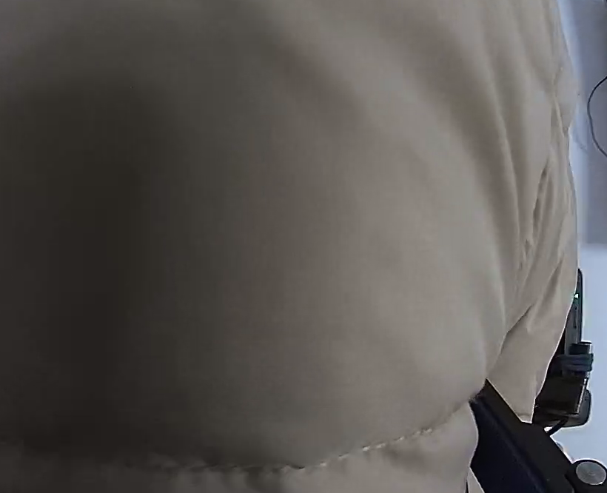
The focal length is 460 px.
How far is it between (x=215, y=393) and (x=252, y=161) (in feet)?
0.088

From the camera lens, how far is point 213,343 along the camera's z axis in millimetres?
50

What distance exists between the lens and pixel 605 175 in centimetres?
108.8

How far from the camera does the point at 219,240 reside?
0.165ft

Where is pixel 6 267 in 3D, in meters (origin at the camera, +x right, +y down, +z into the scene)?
(-0.036, 0.003, 0.047)

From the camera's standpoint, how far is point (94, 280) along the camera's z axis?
0.048 metres

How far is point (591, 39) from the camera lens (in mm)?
1101

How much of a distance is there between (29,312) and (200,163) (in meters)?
0.027

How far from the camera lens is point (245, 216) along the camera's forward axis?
5.1 cm

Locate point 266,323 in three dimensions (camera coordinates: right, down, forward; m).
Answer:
(-0.004, 0.009, 0.052)

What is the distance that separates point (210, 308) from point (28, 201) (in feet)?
0.083

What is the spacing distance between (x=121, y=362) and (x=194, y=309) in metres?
0.011

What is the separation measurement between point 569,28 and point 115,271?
154.4 centimetres

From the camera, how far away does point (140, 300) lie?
49 millimetres

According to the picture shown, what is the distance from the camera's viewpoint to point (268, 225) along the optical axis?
51mm

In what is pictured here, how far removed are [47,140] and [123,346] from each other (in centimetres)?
2.6

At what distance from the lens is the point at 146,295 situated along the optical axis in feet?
0.160

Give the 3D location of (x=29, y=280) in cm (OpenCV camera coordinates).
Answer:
(-3.2, 0.4, 4.8)
